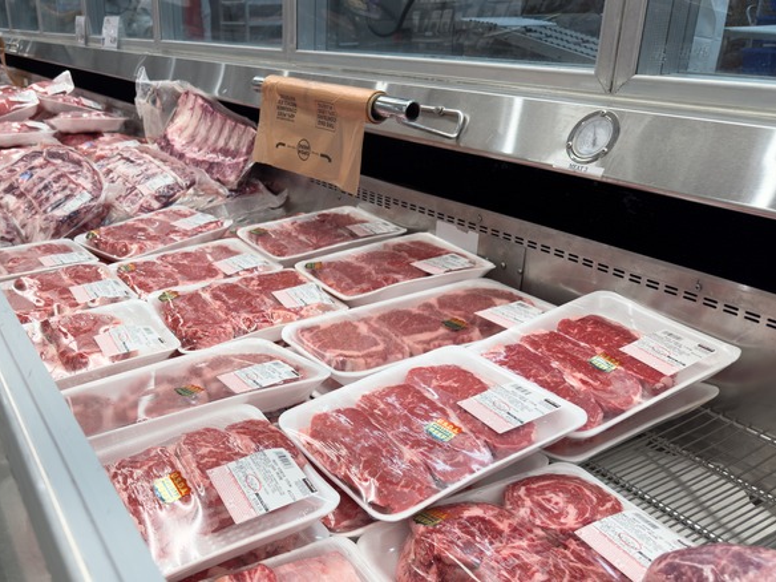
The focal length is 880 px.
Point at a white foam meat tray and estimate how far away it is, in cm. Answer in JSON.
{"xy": [393, 378], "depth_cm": 117.9}
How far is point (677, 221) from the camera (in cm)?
114.7
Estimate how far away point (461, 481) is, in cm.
98.1
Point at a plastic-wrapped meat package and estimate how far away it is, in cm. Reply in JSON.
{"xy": [182, 389], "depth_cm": 116.4}
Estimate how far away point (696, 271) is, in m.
1.13
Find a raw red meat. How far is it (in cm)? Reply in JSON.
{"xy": [235, 308], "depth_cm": 139.3}
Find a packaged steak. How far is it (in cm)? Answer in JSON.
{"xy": [425, 429], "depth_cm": 106.4}
